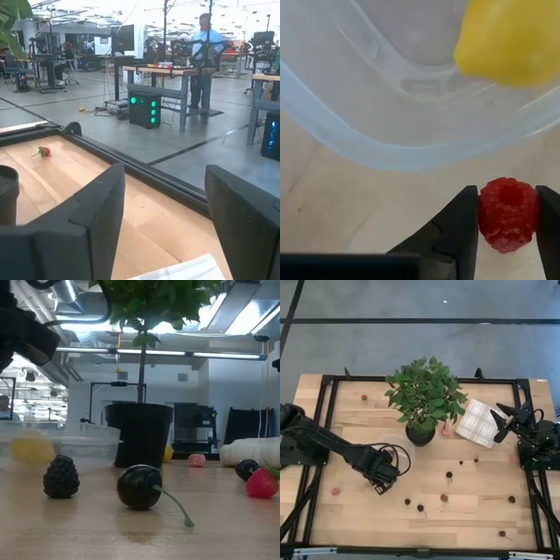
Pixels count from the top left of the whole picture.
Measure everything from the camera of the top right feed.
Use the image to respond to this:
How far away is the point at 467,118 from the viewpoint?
0.492 ft

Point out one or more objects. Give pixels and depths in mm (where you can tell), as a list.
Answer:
- yellow lemon (527, 33): 106 mm
- clear tupperware (365, 146)
- red raspberry (509, 213): 85 mm

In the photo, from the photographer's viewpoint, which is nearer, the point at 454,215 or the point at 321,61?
the point at 454,215

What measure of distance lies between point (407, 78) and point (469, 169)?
0.194ft

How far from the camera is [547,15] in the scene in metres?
0.10

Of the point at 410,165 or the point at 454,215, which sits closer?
the point at 454,215

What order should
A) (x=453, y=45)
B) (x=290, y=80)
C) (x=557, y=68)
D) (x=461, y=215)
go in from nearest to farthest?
(x=461, y=215), (x=557, y=68), (x=453, y=45), (x=290, y=80)

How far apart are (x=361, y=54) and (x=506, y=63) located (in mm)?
76

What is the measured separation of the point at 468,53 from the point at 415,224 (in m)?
0.11

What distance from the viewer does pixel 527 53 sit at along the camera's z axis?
0.359ft

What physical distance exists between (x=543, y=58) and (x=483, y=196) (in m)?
0.06

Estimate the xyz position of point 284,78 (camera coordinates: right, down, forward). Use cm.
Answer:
(-7.0, -3.2, 16.6)

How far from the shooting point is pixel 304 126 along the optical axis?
0.17 m

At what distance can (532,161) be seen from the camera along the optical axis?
0.487ft

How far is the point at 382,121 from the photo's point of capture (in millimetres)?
161

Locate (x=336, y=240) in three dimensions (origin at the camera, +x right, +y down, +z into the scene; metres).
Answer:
(-0.052, 0.064, 0.191)

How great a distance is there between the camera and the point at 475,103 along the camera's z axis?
5.75 inches

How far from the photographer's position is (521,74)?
116 mm
